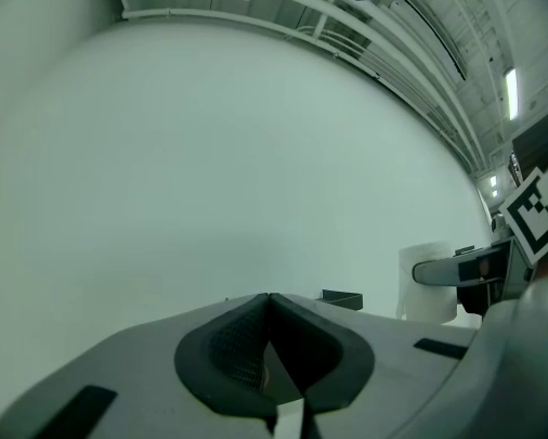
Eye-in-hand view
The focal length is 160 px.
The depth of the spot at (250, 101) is 0.404 m.
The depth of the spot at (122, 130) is 0.254 m.
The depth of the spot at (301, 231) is 0.323 m.
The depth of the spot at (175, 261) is 0.232 m.
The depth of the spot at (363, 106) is 0.696 m.
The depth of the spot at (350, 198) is 0.403 m.
